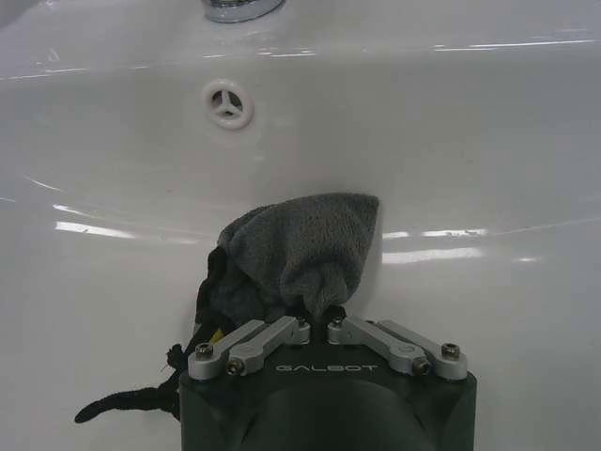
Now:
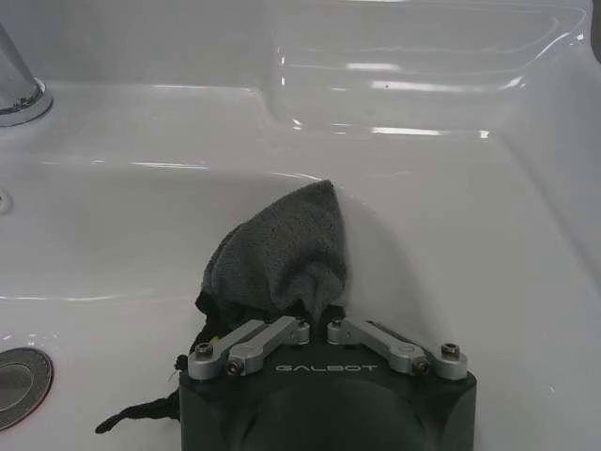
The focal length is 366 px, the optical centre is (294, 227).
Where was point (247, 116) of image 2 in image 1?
out of view
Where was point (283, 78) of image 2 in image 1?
out of view
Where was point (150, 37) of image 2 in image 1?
out of view
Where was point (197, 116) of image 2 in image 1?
out of view
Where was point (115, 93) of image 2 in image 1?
out of view
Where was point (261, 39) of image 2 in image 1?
out of view
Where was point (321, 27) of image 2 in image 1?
out of view
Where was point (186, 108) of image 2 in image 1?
out of view
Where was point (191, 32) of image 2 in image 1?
out of view
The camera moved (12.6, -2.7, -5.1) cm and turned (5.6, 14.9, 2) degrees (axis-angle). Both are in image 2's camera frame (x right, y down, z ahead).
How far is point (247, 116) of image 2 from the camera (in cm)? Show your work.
Same point in image 1: out of view, so can't triangulate
Estimated depth ≈ 25.7 cm
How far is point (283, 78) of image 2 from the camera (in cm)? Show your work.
Same point in image 1: out of view, so can't triangulate
Estimated depth ≈ 25.7 cm
